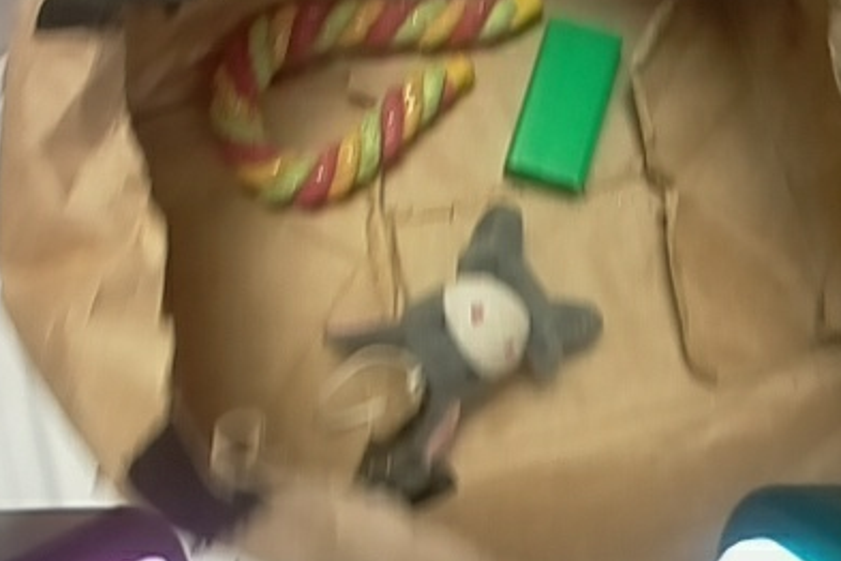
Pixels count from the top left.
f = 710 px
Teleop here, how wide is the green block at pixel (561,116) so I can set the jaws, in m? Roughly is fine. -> Just about 0.03 m.
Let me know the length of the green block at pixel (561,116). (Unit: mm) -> 61 mm or so.
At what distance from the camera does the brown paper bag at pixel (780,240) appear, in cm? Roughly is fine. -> Its depth is about 26 cm.
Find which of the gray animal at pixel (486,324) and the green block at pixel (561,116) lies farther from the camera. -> The green block is deeper.
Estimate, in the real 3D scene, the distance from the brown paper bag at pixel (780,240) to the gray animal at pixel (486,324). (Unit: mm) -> 127 mm
